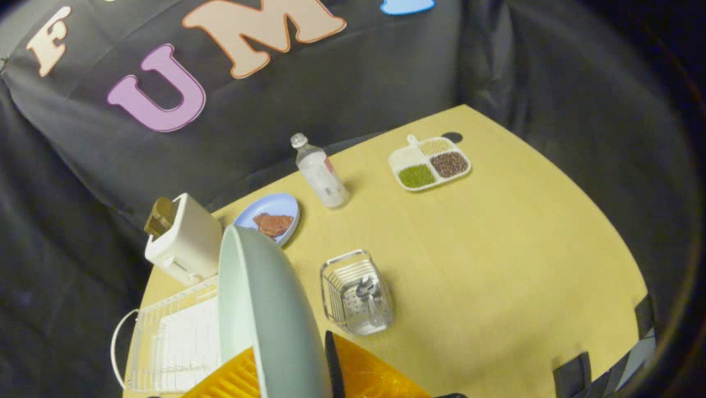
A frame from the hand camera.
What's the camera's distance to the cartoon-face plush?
No cartoon-face plush in view, so I can't say.
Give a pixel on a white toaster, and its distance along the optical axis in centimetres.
[184, 239], 47.3 cm
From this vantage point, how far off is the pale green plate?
7.4 cm, roughly.
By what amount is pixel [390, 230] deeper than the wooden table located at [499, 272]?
I'd say 13.8 cm.
